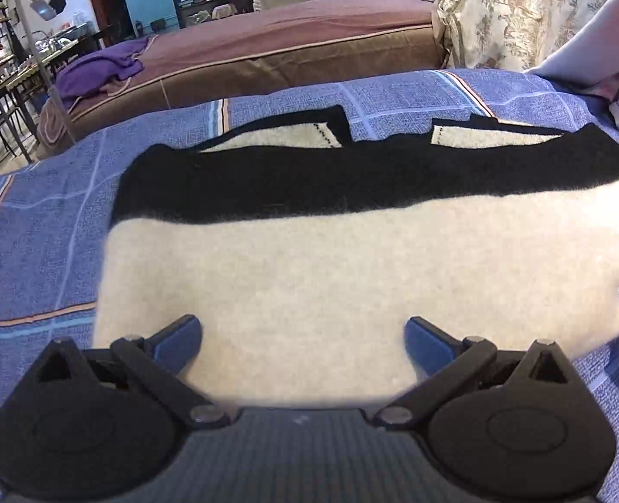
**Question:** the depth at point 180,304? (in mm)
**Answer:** approximately 143 millimeters

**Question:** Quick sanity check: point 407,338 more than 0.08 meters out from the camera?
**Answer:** yes

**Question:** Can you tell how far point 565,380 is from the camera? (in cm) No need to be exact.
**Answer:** approximately 6 centimeters

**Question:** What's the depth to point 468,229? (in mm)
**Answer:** approximately 172 millimeters

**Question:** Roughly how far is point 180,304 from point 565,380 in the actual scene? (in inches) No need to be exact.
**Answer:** approximately 6 inches

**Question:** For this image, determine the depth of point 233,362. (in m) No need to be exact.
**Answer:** approximately 0.13 meters

